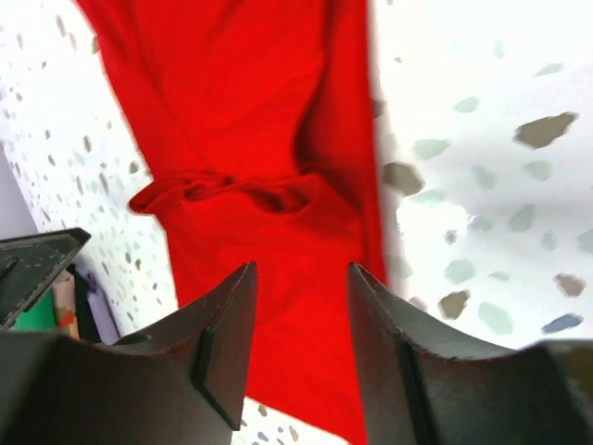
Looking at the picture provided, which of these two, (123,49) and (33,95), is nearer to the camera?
(123,49)

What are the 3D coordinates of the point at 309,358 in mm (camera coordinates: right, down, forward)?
(4, 95, 266)

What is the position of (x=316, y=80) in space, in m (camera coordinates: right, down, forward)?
(0.006, -0.074, 0.181)

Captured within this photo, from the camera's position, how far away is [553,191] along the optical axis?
0.143 meters

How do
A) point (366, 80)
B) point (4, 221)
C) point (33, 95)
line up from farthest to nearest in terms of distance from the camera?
point (4, 221)
point (33, 95)
point (366, 80)

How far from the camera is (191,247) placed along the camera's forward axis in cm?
30.7

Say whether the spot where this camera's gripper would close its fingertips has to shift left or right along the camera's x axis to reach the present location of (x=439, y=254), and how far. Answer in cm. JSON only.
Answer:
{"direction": "right", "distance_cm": 7.0}

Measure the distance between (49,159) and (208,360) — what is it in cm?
53.0

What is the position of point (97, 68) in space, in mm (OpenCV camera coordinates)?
(-184, -143, 322)

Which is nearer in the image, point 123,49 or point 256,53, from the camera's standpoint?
point 256,53

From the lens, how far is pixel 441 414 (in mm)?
54

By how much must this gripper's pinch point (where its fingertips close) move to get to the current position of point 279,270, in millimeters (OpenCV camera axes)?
(-15, 11, 101)

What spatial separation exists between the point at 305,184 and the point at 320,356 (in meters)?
0.132

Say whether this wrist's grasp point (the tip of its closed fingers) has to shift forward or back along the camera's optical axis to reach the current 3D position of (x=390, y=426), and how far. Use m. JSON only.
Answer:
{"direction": "back", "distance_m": 0.076}

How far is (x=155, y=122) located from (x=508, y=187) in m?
0.241

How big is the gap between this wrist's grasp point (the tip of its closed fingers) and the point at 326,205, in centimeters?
5.1

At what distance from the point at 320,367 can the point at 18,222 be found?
0.648 meters

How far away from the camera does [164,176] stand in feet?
0.915

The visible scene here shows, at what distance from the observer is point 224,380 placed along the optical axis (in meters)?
0.086

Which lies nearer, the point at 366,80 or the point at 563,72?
the point at 563,72

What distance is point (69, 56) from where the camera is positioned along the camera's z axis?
0.345 m

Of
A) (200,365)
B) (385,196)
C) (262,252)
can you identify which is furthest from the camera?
(262,252)

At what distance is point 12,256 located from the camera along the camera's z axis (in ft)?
0.774

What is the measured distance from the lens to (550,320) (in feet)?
0.528

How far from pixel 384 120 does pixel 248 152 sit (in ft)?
0.275

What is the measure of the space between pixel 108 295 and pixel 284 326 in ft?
1.209

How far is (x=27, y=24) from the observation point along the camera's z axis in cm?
37.7
